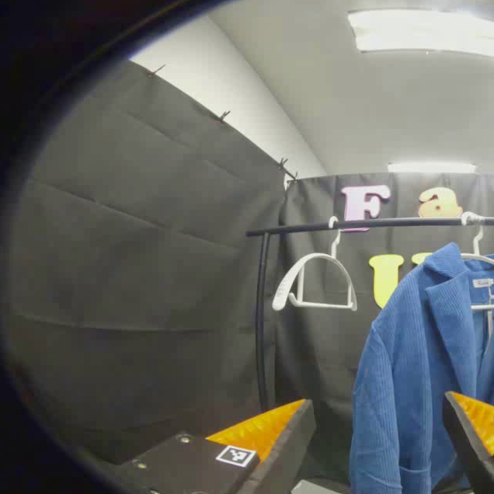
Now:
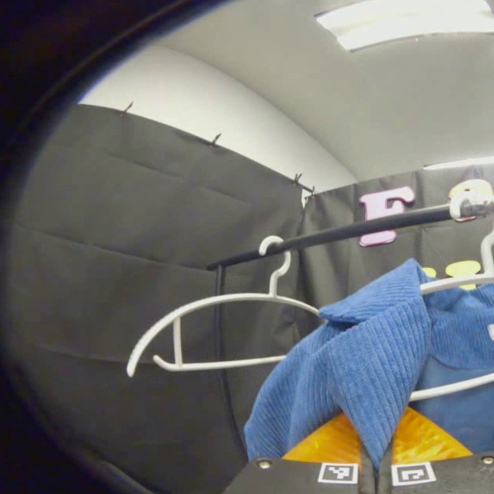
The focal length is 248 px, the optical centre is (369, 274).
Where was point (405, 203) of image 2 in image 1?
[382, 199]
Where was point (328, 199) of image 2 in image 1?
[311, 186]
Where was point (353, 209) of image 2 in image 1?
[333, 198]
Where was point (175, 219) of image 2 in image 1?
[180, 187]
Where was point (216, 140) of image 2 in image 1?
[224, 116]
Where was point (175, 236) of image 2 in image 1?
[179, 203]
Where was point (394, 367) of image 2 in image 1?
[457, 279]
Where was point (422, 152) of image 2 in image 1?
[391, 151]
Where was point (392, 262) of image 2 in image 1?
[366, 248]
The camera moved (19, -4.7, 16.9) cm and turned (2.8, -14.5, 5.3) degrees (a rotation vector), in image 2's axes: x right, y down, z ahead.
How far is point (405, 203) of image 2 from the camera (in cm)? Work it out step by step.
Same point in image 1: (382, 199)
Lens distortion: too large to triangulate
Depth ≈ 112.9 cm
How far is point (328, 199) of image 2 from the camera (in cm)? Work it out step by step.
Same point in image 1: (311, 186)
Lens distortion: too large to triangulate
Depth ≈ 135.3 cm
